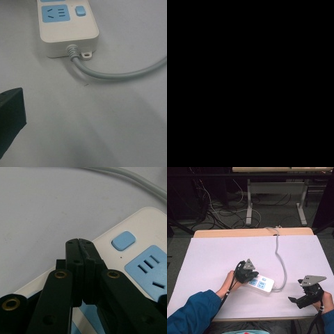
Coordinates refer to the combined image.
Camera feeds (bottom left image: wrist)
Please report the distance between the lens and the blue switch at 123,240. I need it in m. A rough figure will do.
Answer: roughly 0.11 metres
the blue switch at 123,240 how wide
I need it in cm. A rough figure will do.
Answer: roughly 1 centimetre
